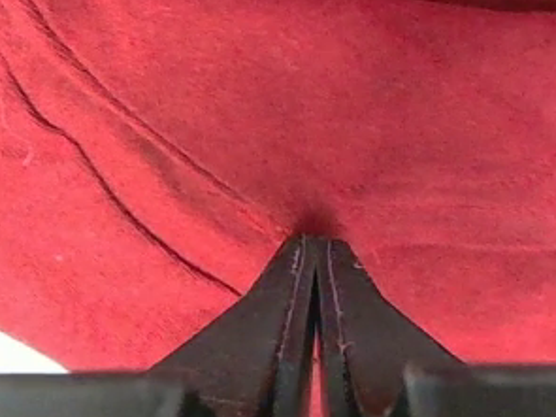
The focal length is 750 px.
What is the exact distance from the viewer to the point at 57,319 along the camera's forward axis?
16.6cm

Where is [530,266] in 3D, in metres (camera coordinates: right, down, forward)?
(0.056, 0.013, 0.165)

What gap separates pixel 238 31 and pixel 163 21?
13 mm

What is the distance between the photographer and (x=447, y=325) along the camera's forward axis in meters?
0.172

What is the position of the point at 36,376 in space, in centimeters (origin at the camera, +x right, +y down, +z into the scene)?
(-1.1, 0.8, 3.6)

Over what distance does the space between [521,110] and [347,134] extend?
3.2cm

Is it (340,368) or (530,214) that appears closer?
(340,368)

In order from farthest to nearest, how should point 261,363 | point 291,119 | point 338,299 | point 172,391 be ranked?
point 291,119 → point 338,299 → point 261,363 → point 172,391

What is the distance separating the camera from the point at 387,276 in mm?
165

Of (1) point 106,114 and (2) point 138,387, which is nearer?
(2) point 138,387

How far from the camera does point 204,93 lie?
0.130m

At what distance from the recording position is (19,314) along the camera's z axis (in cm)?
16.5

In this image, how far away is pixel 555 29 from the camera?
125 millimetres

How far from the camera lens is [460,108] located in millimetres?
133

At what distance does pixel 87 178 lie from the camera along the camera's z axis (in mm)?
146

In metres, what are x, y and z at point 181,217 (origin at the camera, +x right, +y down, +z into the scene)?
(-0.019, 0.002, 0.151)

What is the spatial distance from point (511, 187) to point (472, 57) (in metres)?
0.030

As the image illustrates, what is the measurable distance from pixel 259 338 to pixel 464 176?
0.065 m

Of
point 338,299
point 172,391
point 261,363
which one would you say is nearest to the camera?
point 172,391

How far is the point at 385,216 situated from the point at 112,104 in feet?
0.186

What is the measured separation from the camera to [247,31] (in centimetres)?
12.4

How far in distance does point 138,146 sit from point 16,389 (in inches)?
4.25

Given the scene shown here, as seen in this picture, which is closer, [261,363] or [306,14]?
[261,363]
